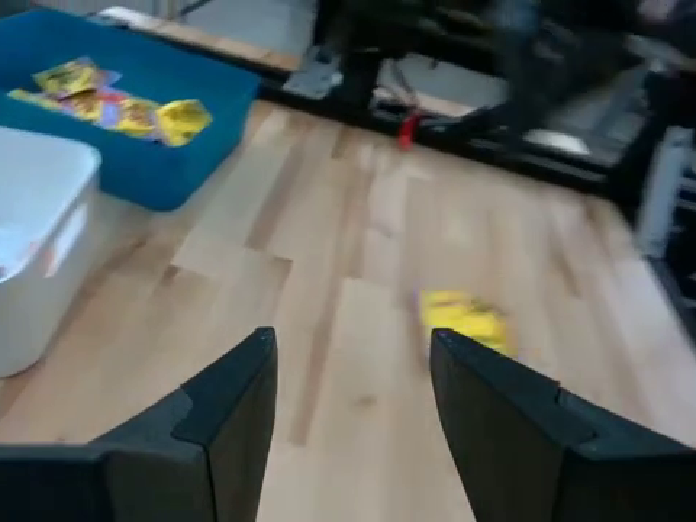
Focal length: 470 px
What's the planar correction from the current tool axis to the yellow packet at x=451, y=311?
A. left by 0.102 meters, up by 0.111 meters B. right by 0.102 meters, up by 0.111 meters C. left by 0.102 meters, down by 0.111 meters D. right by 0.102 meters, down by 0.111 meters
D

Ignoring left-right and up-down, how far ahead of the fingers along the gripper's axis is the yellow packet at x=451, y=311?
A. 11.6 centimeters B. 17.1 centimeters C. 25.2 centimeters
C

